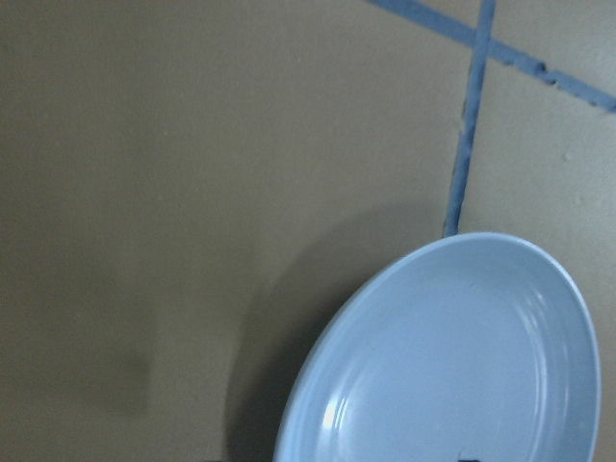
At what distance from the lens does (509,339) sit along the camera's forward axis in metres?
0.248

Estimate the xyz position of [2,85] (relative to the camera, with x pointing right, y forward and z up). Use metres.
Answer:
(-0.099, 0.143, 0.048)

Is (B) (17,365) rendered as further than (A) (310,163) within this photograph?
No

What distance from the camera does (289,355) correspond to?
0.194 m

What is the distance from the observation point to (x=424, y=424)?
0.226 m

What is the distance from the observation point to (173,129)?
16.7 centimetres

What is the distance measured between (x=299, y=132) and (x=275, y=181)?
24 millimetres

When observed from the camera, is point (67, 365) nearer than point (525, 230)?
Yes

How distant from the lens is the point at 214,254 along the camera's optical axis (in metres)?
0.177

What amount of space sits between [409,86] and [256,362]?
5.67 inches

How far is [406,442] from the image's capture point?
0.726ft

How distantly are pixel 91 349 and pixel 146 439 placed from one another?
0.136 ft

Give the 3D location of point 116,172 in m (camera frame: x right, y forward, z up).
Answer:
(-0.068, 0.160, 0.022)

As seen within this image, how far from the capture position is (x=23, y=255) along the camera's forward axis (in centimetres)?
14.9

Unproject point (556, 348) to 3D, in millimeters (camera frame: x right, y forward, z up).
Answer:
(143, 258, -67)

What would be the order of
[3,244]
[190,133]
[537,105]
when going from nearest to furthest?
[3,244] → [190,133] → [537,105]

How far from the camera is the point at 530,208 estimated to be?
0.833ft

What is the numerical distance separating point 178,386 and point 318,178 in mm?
102

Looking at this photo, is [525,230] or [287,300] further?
[525,230]

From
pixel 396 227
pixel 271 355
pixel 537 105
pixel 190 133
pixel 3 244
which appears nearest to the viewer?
pixel 3 244

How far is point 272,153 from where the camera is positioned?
0.606 ft

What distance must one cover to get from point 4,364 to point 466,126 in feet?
0.729

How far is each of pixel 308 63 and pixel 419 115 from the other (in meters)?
0.062
